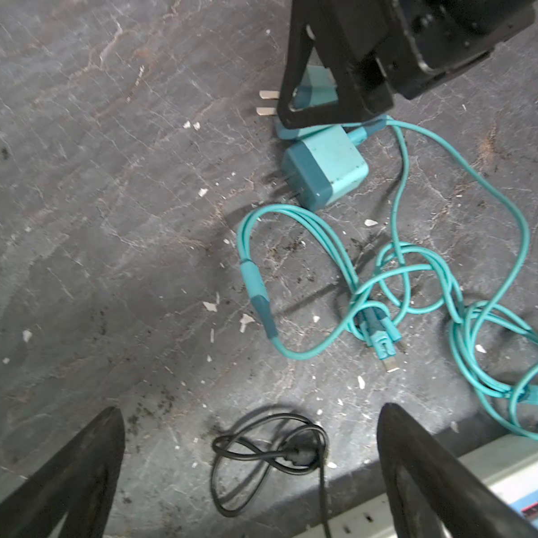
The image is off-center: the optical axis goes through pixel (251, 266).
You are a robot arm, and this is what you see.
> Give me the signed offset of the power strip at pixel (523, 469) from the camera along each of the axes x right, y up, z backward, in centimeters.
(13.9, -10.4, -15.5)
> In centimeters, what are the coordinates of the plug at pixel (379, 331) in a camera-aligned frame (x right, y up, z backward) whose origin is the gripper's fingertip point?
(7.6, 0.8, -8.4)
